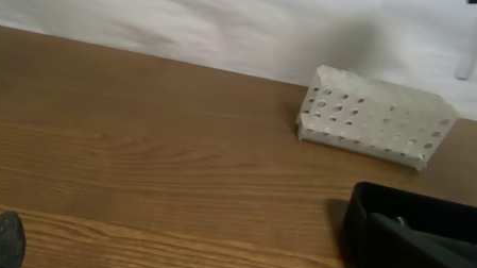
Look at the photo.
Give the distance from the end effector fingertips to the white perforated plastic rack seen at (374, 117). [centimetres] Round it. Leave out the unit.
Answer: 44
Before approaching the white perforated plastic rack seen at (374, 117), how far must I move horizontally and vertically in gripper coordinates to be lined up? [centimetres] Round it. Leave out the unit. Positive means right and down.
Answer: 23, 15
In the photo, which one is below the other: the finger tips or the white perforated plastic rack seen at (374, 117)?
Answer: the finger tips
